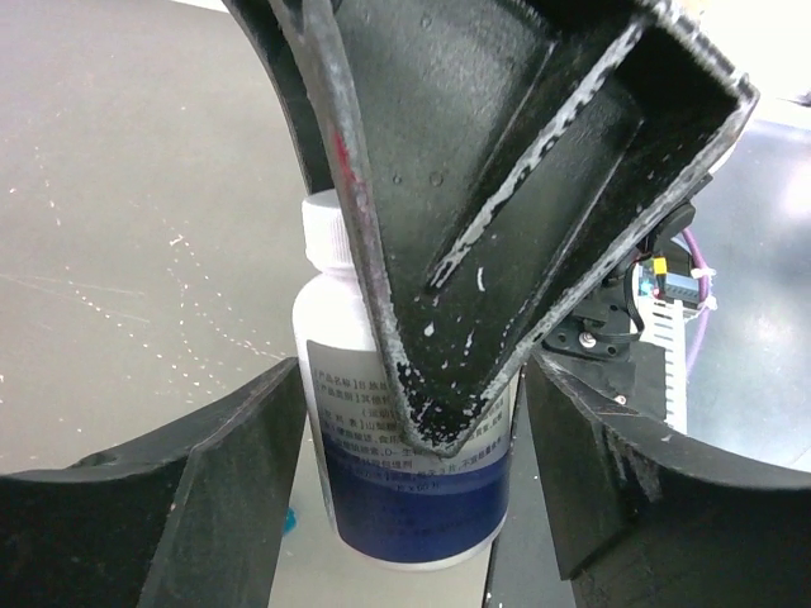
**Question:** Under 0.035 m from my fingertips to the small white bottle? Write 1 for yes and 0 for no.
**Answer:** 0

